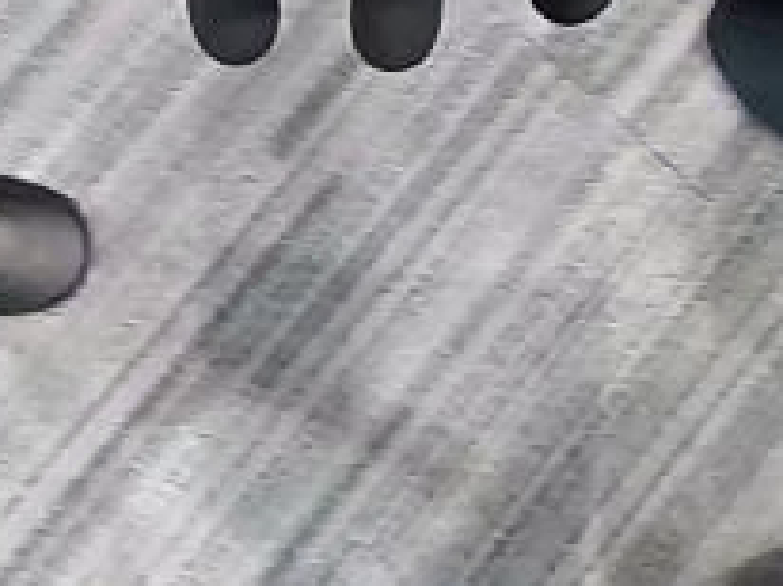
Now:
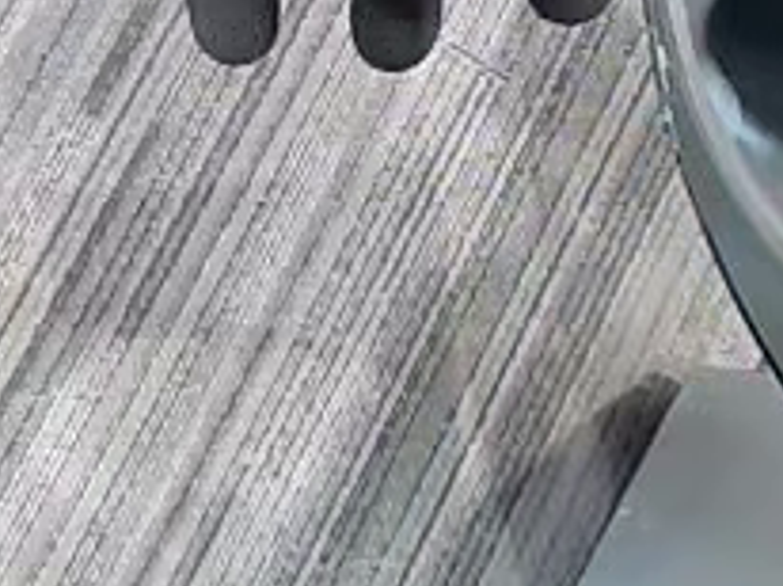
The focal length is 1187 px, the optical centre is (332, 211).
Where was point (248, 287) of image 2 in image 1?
[394, 360]
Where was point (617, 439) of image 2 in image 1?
out of view
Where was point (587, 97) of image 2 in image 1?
out of view
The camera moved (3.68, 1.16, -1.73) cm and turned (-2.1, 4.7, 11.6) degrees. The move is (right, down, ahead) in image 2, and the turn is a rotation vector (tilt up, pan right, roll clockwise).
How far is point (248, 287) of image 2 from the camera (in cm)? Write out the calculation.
In image 1: (394, 360)
Lens distortion: small
Corrected for the turn = (394, 360) rotated by (2.1, -4.7, -11.6) degrees = (321, 310)
Disparity in x = 321 - 248 = 73 px
Pixels from centre = 321 - 332 = -11 px
Depth = (focal length * move right - pixels from centre * move ahead) / disparity = (1187 * 3.68 - (-11) * (-1.73)) / 73 = (4368.16 - 19.03) / 73 = 4349.13 / 73 = 59.6 cm
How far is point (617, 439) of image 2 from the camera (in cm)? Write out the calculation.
In image 1: out of view, so can't triangulate
Depth by eye ≈ 63.3 cm
